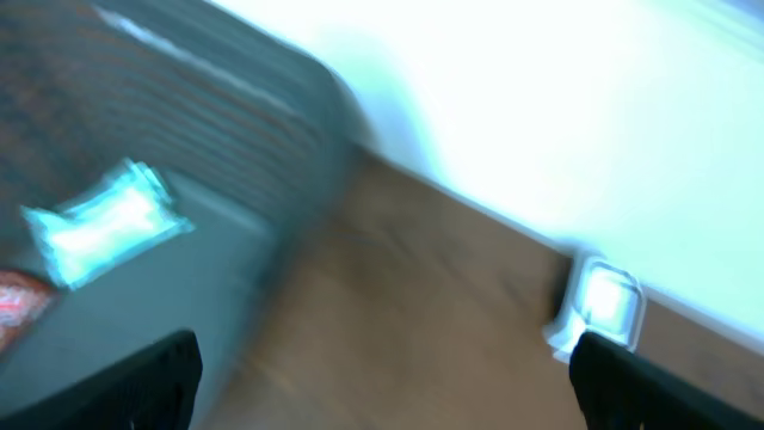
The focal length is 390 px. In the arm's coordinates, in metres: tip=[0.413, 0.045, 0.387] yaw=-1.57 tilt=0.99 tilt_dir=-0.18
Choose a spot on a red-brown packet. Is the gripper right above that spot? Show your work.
Red-brown packet: at (28, 294)
Going straight down, the gripper lands at: (284, 412)
Error right in the picture ~ -0.262 m
Error up in the picture ~ 0.094 m
Picture right, in the arm's axes = (cos(yaw), sin(yaw)) = (cos(-1.57), sin(-1.57)) = (0.001, -1.000)
Picture up, in the arm's axes = (-sin(yaw), cos(yaw)) = (1.000, 0.001)
Move = error right * picture right + error up * picture up = -0.262 * (0.001, -1.000) + 0.094 * (1.000, 0.001) = (0.094, 0.262) m
Goal = tip + move = (0.413, 0.045) + (0.094, 0.262) = (0.507, 0.307) m
Length of the move = sqrt(0.094**2 + 0.262**2) = 0.278 m
Lined up (within 0.02 m)? 0.278 >= 0.02, so no
